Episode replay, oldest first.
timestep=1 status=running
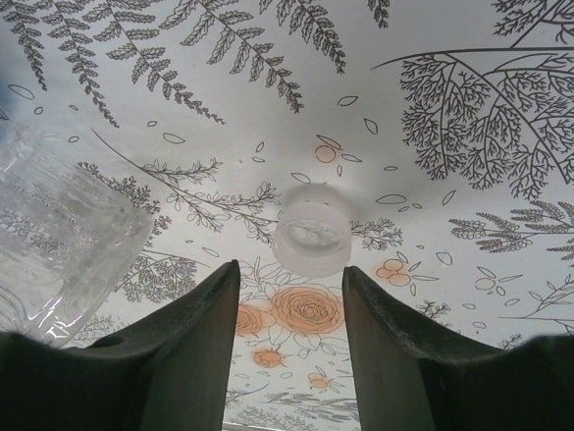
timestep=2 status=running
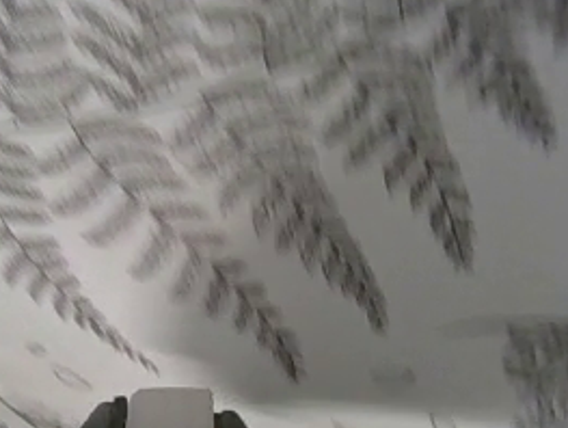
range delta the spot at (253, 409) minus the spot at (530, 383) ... 24 millimeters.
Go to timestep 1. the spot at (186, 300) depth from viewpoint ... 103 millimeters.
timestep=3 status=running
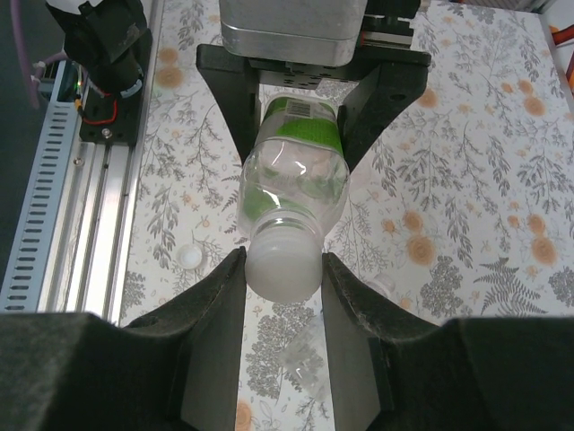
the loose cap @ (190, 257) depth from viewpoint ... 430 millimeters.
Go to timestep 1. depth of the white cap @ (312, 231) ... 166 millimeters.
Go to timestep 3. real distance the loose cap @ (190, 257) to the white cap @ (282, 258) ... 309 millimeters.
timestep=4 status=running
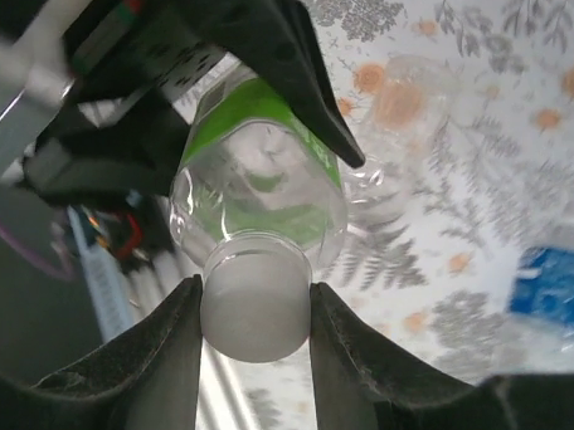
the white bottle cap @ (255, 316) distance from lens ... 138 millimeters.
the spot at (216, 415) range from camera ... 451 millimeters.
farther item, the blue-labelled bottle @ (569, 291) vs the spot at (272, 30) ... The blue-labelled bottle @ (569, 291).
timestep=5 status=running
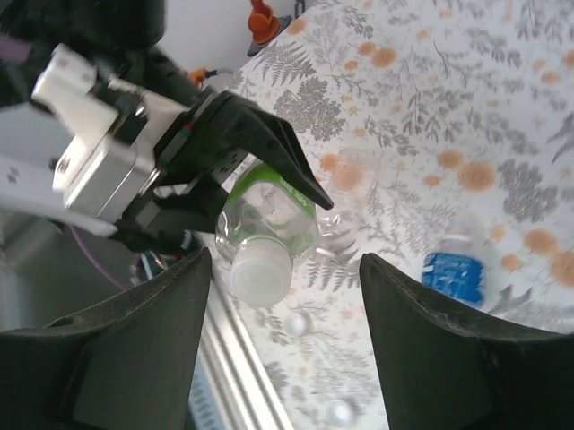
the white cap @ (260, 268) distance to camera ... 177 millimeters.
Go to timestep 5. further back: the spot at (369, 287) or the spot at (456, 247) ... The spot at (456, 247).
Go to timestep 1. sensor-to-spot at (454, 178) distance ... 139 millimeters.
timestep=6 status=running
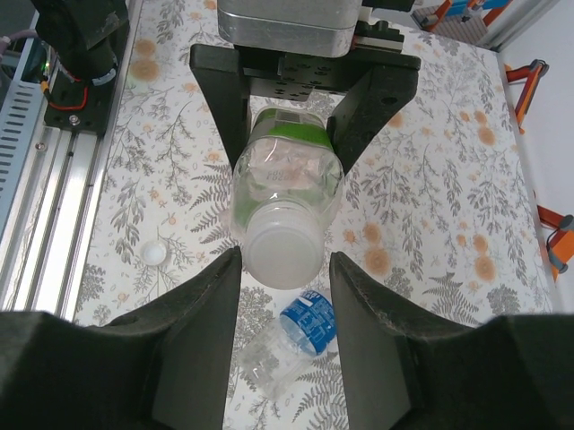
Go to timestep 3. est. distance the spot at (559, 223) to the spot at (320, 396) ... 443 millimeters.
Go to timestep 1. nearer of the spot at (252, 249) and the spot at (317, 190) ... The spot at (317, 190).
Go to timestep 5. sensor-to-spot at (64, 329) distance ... 64 millimeters.
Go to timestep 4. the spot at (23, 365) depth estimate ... 569 millimeters.
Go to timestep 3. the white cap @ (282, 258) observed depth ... 146 millimeters.
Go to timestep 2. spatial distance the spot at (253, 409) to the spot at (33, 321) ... 48 millimeters.
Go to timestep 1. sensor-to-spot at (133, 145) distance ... 154 millimeters.
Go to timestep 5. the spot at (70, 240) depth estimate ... 769 millimeters.
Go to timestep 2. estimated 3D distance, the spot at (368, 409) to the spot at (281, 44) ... 62 millimeters.
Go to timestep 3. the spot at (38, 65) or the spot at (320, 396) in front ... The spot at (320, 396).
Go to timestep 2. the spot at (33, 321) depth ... 163 millimeters.
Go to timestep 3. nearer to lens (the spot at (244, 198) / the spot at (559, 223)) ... The spot at (244, 198).
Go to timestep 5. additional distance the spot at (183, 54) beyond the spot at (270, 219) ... 506 millimeters.
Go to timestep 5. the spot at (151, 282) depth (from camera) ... 106 millimeters.
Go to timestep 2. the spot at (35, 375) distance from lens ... 171 millimeters.
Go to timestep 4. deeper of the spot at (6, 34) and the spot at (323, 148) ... The spot at (323, 148).
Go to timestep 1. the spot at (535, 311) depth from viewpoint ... 173 millimeters.
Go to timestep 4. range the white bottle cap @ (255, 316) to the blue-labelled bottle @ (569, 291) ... 251 millimeters.
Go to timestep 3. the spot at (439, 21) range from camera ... 646 millimeters.
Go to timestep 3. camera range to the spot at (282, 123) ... 194 millimeters.
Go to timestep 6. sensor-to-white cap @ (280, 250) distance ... 137 millimeters.
